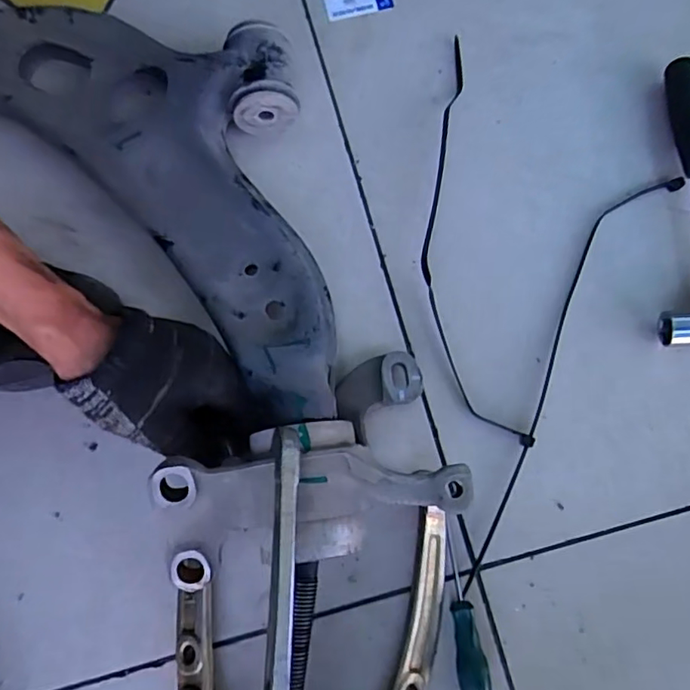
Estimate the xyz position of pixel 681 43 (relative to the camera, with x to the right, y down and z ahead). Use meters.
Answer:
(0.297, -0.266, 0.491)

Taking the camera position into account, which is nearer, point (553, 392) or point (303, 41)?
point (553, 392)

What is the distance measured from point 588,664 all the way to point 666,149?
41.2 cm

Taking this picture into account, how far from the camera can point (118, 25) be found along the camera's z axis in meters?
0.485

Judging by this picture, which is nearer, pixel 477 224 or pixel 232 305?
pixel 232 305

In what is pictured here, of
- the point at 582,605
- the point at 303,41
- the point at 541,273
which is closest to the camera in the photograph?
the point at 582,605

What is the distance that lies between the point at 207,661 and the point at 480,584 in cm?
19.8

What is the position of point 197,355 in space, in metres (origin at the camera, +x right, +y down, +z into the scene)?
(-0.096, 0.007, 0.363)

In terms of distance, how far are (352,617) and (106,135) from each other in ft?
1.356

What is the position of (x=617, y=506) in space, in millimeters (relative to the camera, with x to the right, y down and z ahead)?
(204, 121, 417)

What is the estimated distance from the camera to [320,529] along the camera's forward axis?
0.328m

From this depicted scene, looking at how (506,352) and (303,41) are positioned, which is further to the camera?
(303,41)

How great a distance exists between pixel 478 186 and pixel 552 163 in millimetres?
70

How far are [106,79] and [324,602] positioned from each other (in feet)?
1.513

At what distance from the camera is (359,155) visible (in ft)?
1.556

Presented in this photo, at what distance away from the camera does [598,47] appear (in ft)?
1.608

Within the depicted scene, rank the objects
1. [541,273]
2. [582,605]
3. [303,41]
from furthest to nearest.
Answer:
[303,41], [541,273], [582,605]

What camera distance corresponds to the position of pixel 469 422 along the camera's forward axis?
0.426m

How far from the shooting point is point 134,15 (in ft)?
1.694

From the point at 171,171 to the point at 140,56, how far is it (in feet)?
0.349

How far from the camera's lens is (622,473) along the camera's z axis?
422 mm

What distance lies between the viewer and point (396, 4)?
0.508m

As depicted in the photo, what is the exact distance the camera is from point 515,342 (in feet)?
1.442
